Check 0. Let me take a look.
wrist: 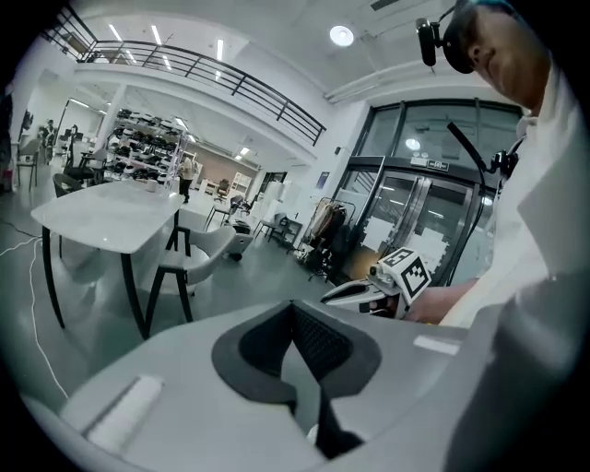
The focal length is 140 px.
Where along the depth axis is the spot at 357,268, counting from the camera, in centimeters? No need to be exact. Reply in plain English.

Estimated at 234 centimeters.

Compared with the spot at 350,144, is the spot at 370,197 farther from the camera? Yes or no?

no

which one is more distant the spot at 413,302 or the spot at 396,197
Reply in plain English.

It would be the spot at 396,197.

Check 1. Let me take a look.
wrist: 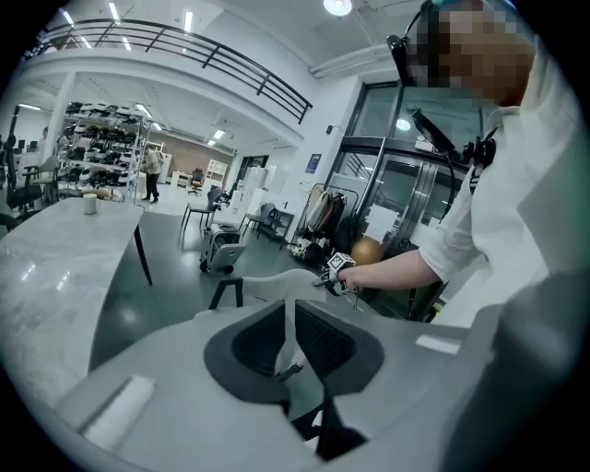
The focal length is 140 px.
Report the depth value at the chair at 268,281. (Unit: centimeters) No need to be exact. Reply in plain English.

Around 70 centimeters.

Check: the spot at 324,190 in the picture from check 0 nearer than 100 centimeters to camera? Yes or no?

no

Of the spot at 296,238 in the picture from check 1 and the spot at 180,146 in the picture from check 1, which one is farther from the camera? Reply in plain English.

The spot at 180,146 in the picture from check 1, by depth.

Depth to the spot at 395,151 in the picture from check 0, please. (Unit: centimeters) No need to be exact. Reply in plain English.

217 centimeters.

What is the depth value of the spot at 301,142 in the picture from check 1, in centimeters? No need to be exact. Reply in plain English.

306 centimeters.

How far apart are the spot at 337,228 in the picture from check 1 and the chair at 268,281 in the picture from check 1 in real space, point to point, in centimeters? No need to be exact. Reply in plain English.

It comes to 172 centimeters.

